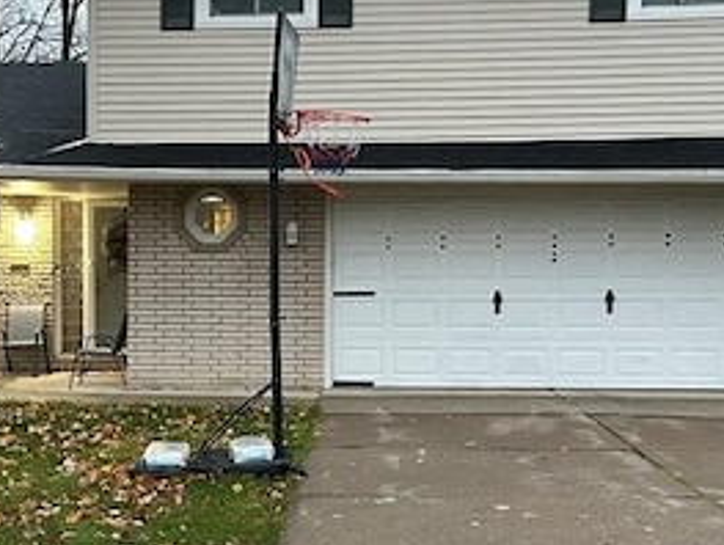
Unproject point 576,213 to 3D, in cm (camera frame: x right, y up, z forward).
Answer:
(216, 59, 1247)

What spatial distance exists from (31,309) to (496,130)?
19.6 ft

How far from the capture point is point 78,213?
48.7 ft

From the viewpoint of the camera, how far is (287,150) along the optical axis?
1180 centimetres

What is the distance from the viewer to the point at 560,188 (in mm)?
12398

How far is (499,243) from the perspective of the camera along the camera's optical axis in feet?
41.0

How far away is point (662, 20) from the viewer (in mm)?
12611

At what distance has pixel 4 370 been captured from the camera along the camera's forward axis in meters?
13.9

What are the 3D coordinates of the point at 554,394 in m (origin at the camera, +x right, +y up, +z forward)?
(1.94, -1.26, 12.27)

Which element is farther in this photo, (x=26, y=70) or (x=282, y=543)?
(x=26, y=70)

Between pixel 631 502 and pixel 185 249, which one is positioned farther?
pixel 185 249

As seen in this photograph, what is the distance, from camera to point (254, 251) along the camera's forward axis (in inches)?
480

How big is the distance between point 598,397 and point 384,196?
296cm

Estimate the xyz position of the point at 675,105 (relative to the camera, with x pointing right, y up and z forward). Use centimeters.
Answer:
(317, 168, 1270)

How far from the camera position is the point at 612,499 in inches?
286

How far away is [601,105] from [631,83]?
0.37 metres

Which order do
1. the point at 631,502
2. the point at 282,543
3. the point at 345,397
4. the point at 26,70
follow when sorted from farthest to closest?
the point at 26,70 → the point at 345,397 → the point at 631,502 → the point at 282,543

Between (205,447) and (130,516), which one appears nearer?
(130,516)

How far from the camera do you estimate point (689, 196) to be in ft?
40.9

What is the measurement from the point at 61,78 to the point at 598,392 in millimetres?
8842

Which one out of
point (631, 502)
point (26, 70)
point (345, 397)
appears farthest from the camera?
point (26, 70)

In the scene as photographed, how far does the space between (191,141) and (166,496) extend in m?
6.09

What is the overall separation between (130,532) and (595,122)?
7975 millimetres
